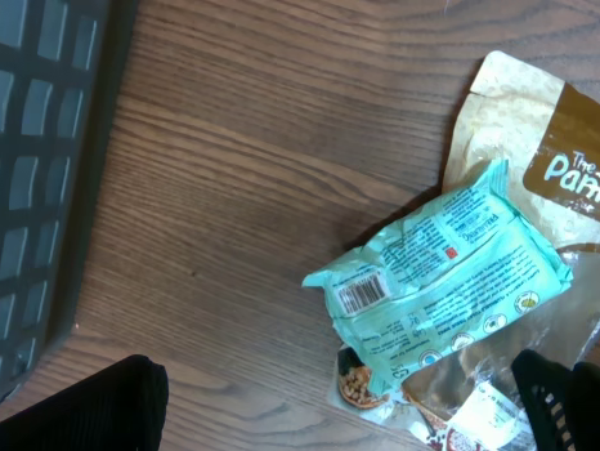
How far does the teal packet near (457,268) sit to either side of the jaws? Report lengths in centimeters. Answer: It's 5.0 centimeters to the right.
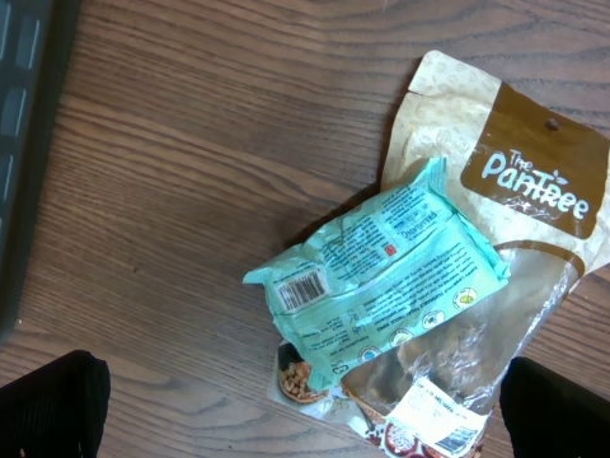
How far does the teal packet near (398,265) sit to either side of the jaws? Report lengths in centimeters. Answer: It's 5.2 centimeters to the right.
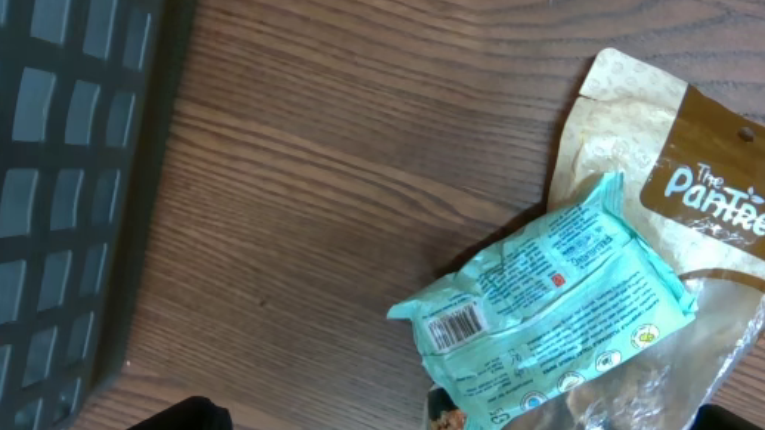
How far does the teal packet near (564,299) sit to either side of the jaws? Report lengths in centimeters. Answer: It's 5.0 centimeters to the right.
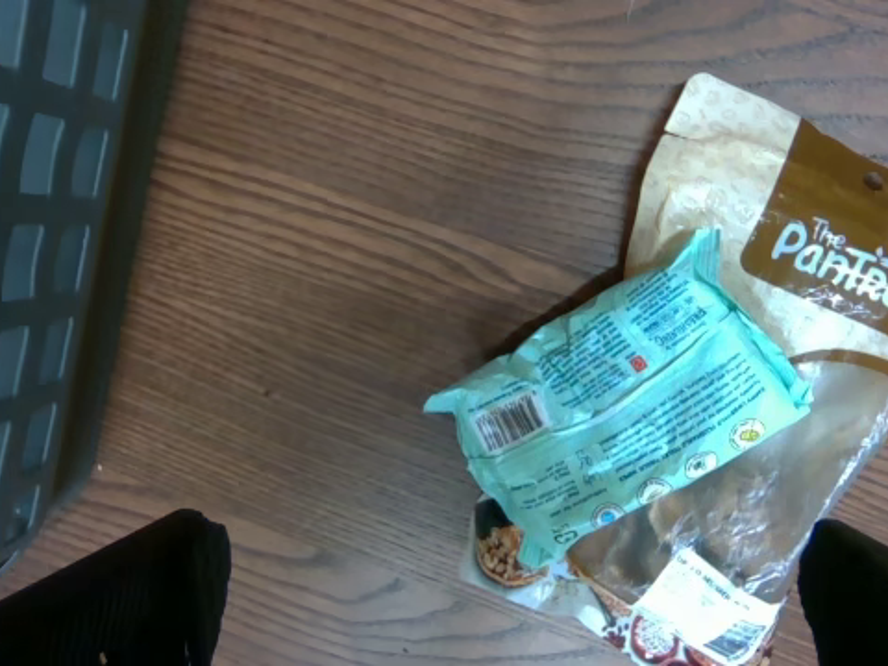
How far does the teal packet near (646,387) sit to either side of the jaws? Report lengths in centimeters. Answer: It's 5.0 centimeters to the right.
